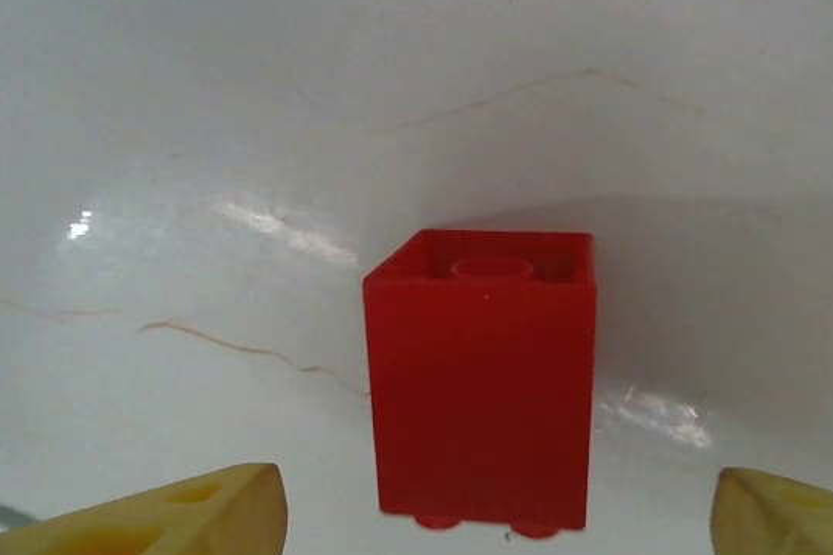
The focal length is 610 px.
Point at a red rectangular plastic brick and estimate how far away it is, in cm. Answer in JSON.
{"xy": [480, 317], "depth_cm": 8.2}
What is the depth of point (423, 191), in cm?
10.9
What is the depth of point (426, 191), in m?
0.109
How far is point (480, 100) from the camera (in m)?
0.104
